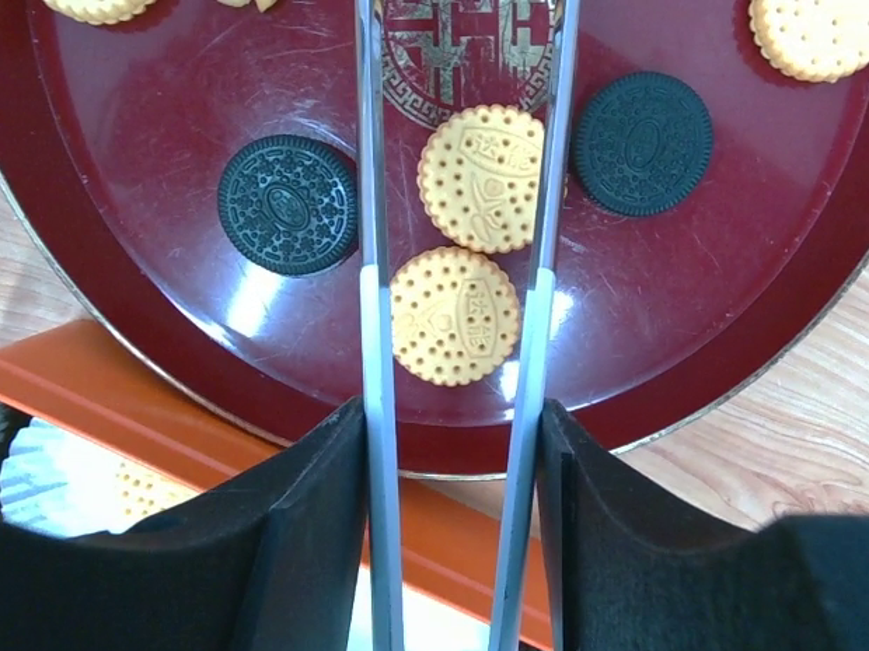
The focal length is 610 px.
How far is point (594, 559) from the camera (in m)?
0.079
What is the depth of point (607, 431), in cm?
21.5
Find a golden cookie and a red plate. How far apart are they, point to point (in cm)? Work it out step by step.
Golden cookie: at (453, 311), depth ≈ 20.7 cm
Red plate: at (119, 108), depth ≈ 20.0 cm
Offset across the image ≈ 13.0 cm
Depth offset = 20.7 - 20.0 = 0.7 cm
Total distance = √(offset across the image² + depth offset²) = √(13.0² + 0.7²) = 13.0 cm
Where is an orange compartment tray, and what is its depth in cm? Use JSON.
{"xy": [66, 374], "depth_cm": 18.1}
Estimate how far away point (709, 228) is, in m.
0.216
